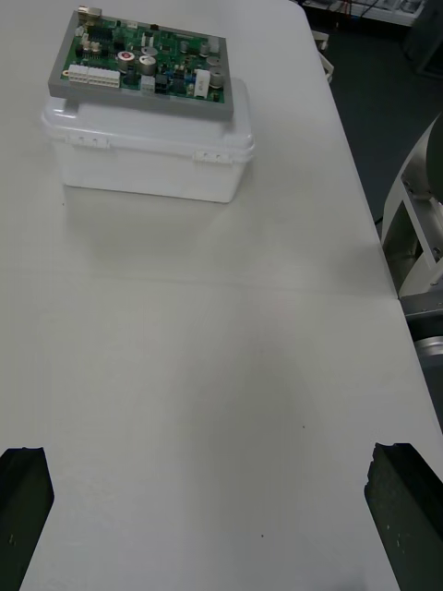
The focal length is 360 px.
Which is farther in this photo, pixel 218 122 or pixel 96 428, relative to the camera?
pixel 218 122

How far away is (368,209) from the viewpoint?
591 mm

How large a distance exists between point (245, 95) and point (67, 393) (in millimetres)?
423

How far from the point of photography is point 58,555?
290 mm

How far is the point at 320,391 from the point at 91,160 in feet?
1.264

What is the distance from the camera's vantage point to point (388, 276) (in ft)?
1.712

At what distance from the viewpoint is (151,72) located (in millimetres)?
393

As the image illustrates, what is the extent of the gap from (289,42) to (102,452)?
0.940 metres

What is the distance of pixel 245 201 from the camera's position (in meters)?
0.543

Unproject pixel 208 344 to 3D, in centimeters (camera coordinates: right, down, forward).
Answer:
(-1.2, 5.8, 41.3)

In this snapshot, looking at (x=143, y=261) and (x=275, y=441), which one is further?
(x=143, y=261)

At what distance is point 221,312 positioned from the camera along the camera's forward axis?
43.8 cm

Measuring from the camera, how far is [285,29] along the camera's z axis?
2.890 feet

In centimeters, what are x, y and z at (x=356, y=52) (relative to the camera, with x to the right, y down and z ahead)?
(95.1, -166.5, 246.1)

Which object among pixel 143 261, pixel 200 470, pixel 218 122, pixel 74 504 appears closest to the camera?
pixel 74 504

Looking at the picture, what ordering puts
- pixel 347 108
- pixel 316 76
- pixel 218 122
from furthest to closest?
pixel 347 108, pixel 316 76, pixel 218 122

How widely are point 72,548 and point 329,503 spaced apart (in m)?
0.235

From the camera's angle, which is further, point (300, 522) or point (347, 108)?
point (347, 108)

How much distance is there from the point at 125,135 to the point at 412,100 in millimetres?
2506

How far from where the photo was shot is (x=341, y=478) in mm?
364

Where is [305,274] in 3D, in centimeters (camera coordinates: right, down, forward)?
(11.8, -2.6, 49.4)

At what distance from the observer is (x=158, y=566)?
299 mm

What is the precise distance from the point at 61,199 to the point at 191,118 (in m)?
0.206
